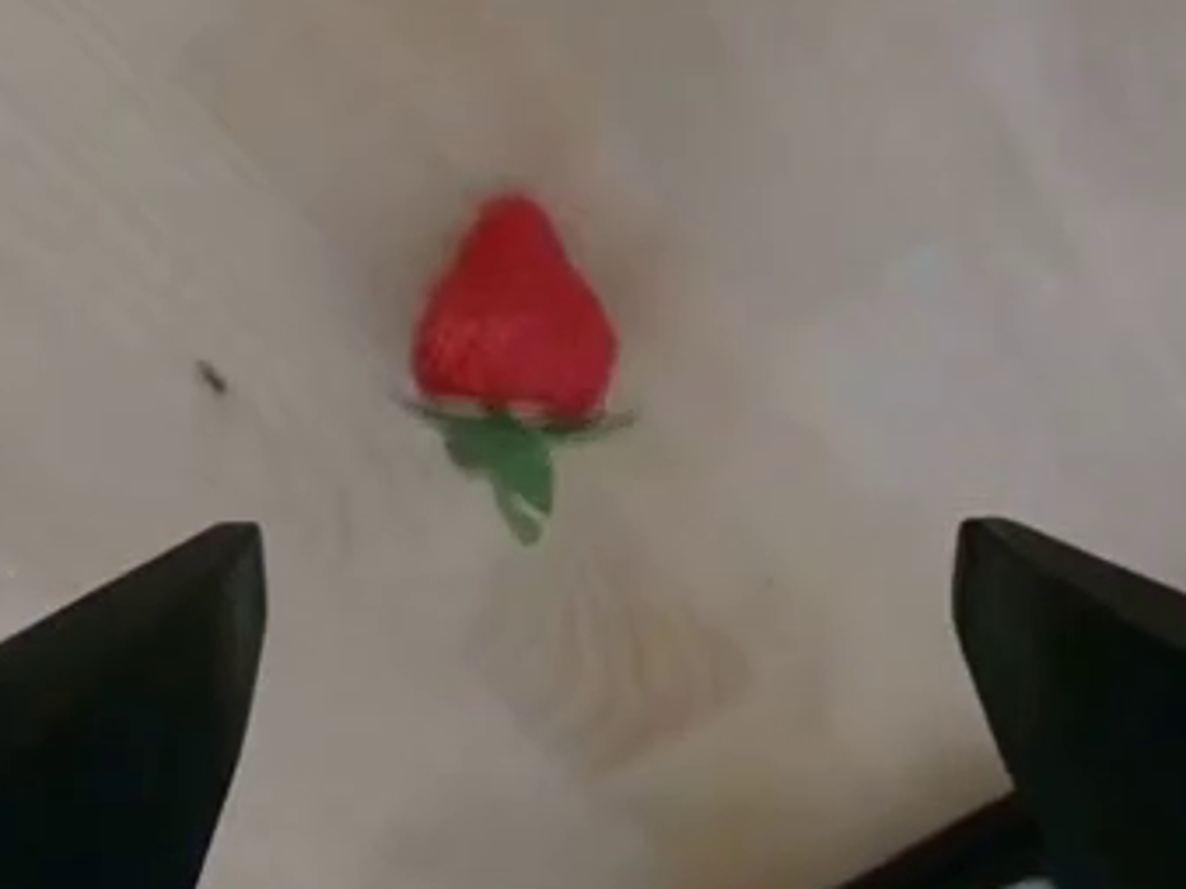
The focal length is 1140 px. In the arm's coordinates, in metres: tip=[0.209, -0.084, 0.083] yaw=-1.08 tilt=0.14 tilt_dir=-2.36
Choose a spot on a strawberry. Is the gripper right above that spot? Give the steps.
Strawberry: pixel (512, 327)
Spot straight below the gripper: (547, 257)
Error right in the image ≈ -0.006 m
Error up in the image ≈ -0.007 m
Image right, in the arm's axes = (cos(yaw), sin(yaw)) = (cos(-1.08), sin(-1.08)) = (0.471, -0.882)
Image up, in the arm's axes = (-sin(yaw), cos(yaw)) = (0.882, 0.471)
Move = error right × image right + error up × image up = -0.006 × (0.471, -0.882) + (-0.007) × (0.882, 0.471) = (-0.009, 0.002) m
Target = tip + move = (0.209, -0.084) + (-0.009, 0.002) = (0.200, -0.082) m
Distance to move = √((-0.009)² + 0.002²) = 0.009 m
Lined up (within 0.02 m)? 0.009 < 0.02, so yes
